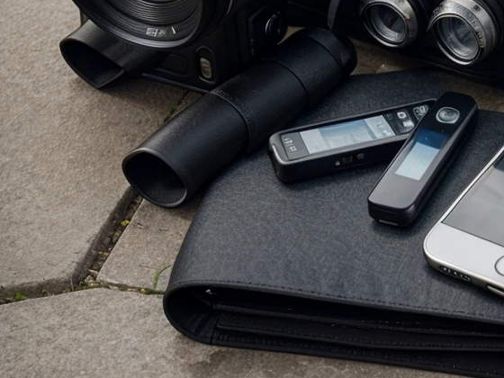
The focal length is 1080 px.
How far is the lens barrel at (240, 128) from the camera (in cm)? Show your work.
Edges: (136, 191), (342, 38)
Actual size: about 10.5 cm
Apparent size = sqrt((342 - 136)^2 + (191 - 38)^2) = 257 px
Depth = focal length * actual size / apparent size = 1080 * 10.5 / 257 = 44.1 cm
